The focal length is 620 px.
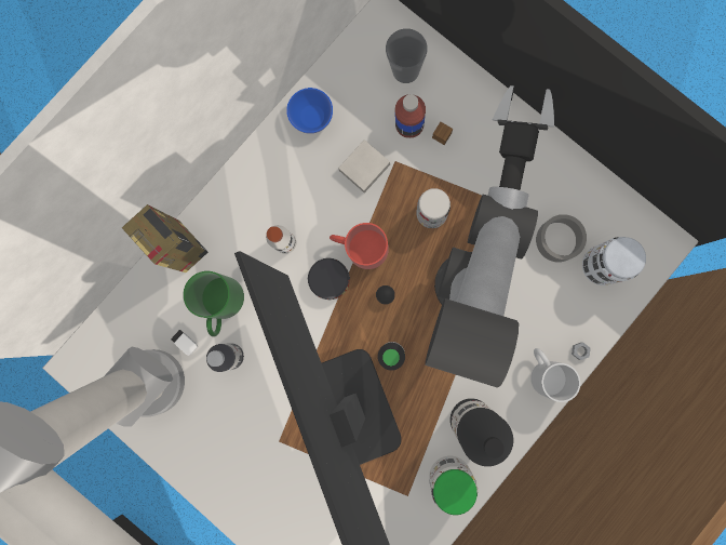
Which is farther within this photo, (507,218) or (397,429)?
(397,429)

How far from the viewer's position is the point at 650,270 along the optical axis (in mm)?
1262

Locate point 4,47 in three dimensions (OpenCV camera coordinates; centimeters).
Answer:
(-121.6, -76.6, 215.3)

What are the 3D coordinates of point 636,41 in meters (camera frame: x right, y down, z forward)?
(0.917, -0.772, 2.023)

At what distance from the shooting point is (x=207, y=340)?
1304 mm

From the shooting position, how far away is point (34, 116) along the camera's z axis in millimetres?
2123

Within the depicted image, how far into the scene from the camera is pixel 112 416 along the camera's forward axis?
98.4cm

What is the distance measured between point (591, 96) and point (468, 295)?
47.0 cm

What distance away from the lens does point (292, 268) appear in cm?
130.8

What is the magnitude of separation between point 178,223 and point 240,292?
0.193 metres

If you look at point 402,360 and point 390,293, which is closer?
point 402,360

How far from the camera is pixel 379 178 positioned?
4.317 feet

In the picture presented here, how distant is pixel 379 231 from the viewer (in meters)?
1.266

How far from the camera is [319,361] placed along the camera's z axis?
1125 millimetres

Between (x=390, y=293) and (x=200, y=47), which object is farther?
(x=390, y=293)

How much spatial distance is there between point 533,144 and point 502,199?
12.2 centimetres

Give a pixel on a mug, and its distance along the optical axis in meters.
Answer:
(213, 297), 1.308 meters

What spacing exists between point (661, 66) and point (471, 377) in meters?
1.644

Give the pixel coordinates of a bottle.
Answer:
(391,356)

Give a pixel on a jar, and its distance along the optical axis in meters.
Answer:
(453, 486), 1.124 meters
